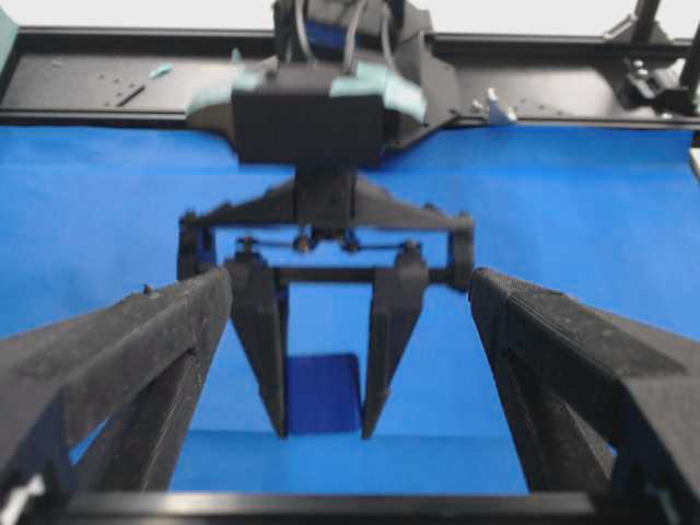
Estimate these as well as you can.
[request] Please report the distance between the lens and the point at (167, 159).
(a) 165 centimetres
(b) 264 centimetres
(c) 103 centimetres
(d) 64 centimetres
[reply] d
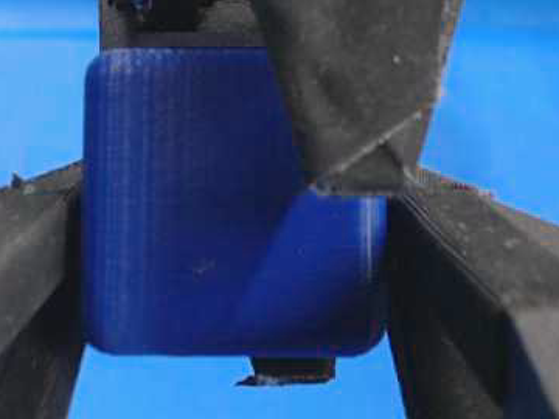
[request] Please report the distance between the lens and the point at (76, 413).
(a) 20 centimetres
(b) 44 centimetres
[reply] b
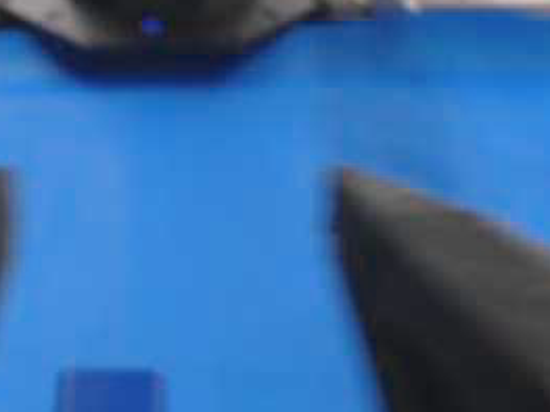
[request] Please report the distance between the lens and the point at (17, 379).
(a) 56 centimetres
(b) 109 centimetres
(c) 15 centimetres
(d) 29 centimetres
[reply] a
